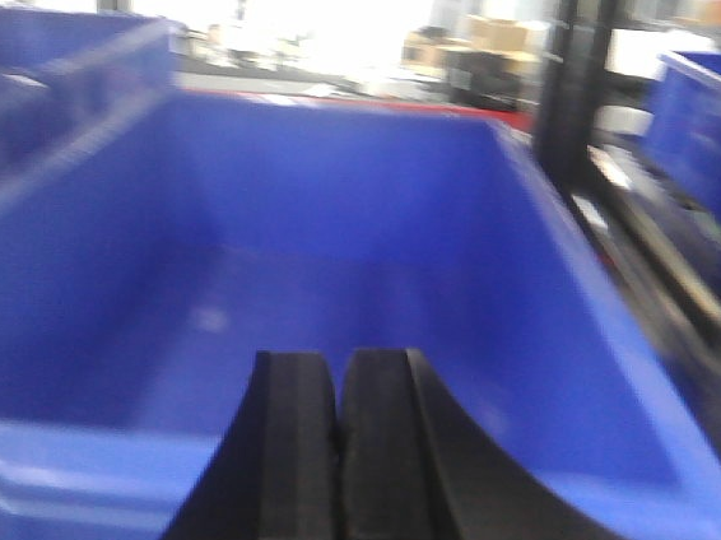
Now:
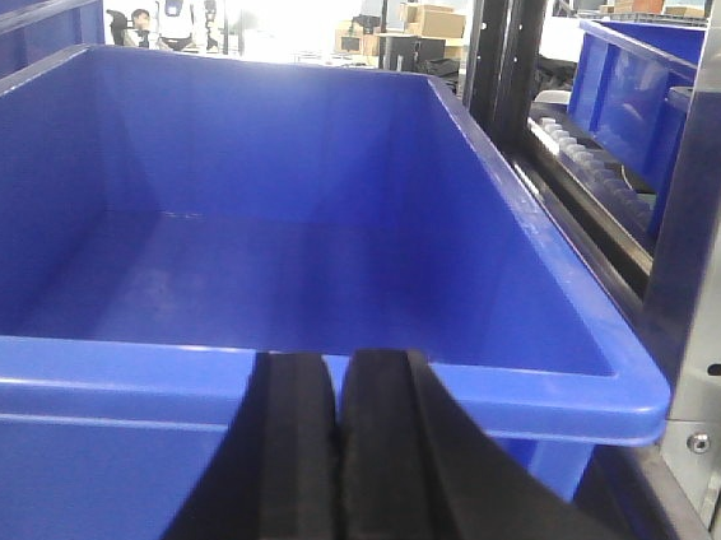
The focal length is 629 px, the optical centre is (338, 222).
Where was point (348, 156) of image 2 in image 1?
[408, 197]
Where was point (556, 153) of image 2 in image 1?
[626, 185]
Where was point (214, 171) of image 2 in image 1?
[277, 209]
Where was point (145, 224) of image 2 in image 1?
[210, 260]
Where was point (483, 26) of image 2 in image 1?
[551, 56]
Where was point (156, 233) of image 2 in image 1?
[220, 270]
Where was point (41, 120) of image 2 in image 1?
[117, 168]
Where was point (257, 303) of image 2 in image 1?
[315, 348]
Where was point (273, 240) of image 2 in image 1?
[332, 279]
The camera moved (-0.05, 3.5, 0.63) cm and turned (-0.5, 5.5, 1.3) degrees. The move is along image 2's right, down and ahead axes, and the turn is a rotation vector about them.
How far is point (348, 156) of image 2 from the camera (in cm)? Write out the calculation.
In image 1: (408, 197)
Lens distortion: small
Without the rotation = (408, 197) rotated by (0.5, -5.5, -1.3) degrees = (347, 191)
Parallax in y = 191 − 156 = 35 px
Pixels from centre = 191 − 222 = -31 px
Depth = (focal length × move down − pixels from centre × move ahead) ÷ parallax = (629 × 3.5 − (-31) × 0.63) ÷ 35 = (2201.5 − (-19.53)) ÷ 35 = 2221.03 ÷ 35 = 63.5 cm
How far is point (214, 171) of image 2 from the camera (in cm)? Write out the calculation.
In image 1: (277, 209)
Lens distortion: small
Without the rotation = (277, 209) rotated by (0.5, -5.5, -1.3) degrees = (215, 205)
Parallax in y = 205 − 171 = 34 px
Pixels from centre = 205 − 222 = -17 px
Depth = (focal length × move down − pixels from centre × move ahead) ÷ parallax = (629 × 3.5 − (-17) × 0.63) ÷ 34 = (2201.5 − (-10.71)) ÷ 34 = 2212.21 ÷ 34 = 65.1 cm
